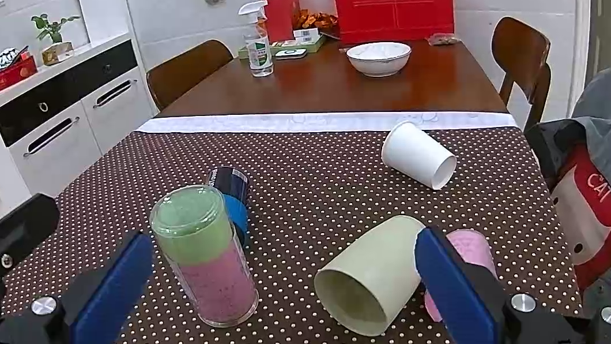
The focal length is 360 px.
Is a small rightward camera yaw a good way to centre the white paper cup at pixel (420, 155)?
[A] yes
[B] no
[A] yes
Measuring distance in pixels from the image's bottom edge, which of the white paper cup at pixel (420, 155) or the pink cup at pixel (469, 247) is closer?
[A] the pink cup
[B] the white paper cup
[A] the pink cup
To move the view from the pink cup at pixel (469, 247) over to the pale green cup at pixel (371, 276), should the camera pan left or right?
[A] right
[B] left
[B] left
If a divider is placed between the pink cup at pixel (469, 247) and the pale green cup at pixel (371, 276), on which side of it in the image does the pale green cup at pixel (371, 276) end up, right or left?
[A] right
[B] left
[B] left
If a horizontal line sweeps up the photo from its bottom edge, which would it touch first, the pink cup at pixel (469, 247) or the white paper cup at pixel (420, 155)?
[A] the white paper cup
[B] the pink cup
[B] the pink cup
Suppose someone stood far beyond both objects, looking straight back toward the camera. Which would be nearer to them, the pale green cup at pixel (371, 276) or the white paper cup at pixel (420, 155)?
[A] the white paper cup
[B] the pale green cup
[A] the white paper cup
